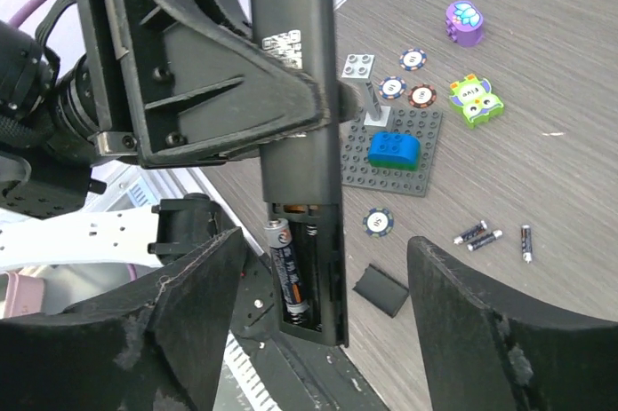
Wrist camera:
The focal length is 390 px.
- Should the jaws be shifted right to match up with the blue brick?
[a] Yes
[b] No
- a
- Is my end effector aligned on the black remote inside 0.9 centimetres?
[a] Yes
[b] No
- b
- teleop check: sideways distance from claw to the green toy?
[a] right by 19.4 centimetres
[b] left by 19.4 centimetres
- a
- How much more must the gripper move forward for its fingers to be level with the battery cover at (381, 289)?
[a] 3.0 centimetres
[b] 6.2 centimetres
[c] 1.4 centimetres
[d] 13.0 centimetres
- d
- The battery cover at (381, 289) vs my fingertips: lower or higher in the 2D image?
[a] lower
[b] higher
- a
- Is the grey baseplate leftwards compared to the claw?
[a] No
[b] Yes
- a
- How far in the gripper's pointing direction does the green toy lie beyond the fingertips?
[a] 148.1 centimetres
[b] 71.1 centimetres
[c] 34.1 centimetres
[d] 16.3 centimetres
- c
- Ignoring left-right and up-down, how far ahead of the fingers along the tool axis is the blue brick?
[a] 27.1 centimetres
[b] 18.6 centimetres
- a
